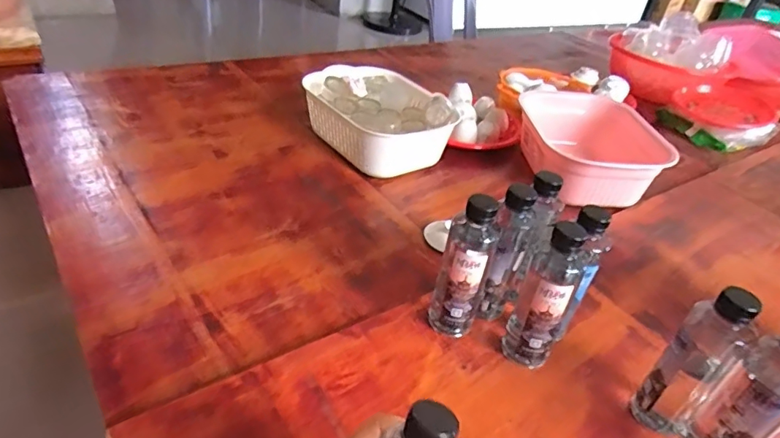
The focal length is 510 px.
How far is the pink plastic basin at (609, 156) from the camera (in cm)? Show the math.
Edges: (521, 152), (678, 152)
Physical span ≈ 29.5 cm
Span in pixels = 678 - 521 = 157 px
Depth = focal length × physical span / span in pixels = 510 × 29.5 / 157 = 95.8 cm
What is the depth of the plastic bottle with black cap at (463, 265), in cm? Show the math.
Edges: (485, 194), (446, 335)
Physical span ≈ 16.3 cm
Span in pixels = √((485 - 446)² + (335 - 194)²) = 146 px
Depth = focal length × physical span / span in pixels = 510 × 16.3 / 146 = 56.9 cm
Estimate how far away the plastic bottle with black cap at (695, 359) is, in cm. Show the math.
Edges: (750, 291), (644, 426)
Physical span ≈ 16.6 cm
Span in pixels = √((750 - 644)² + (426 - 291)²) = 172 px
Depth = focal length × physical span / span in pixels = 510 × 16.6 / 172 = 49.2 cm
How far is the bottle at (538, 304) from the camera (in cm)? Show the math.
Edges: (577, 223), (518, 364)
Physical span ≈ 16.2 cm
Span in pixels = √((577 - 518)² + (364 - 223)²) = 153 px
Depth = focal length × physical span / span in pixels = 510 × 16.2 / 153 = 54.0 cm
